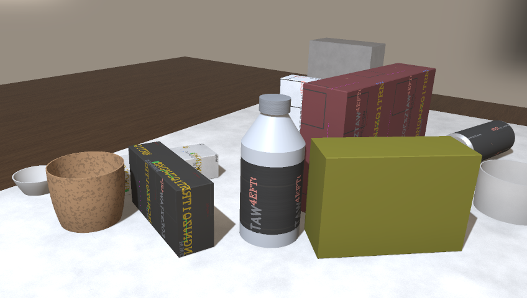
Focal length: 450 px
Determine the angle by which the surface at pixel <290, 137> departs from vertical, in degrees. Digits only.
33
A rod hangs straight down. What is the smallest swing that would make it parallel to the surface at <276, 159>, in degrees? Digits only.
0
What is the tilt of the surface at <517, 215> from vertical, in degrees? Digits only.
2
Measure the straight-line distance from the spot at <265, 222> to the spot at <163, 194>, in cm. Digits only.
10.1
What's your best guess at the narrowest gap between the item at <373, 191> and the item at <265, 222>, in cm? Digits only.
0.6
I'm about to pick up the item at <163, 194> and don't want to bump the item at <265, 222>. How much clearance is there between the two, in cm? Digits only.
3.2
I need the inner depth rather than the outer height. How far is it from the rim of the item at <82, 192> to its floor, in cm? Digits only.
5.9
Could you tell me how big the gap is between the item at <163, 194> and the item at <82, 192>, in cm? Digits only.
1.1
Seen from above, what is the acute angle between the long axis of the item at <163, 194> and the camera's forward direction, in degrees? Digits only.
34
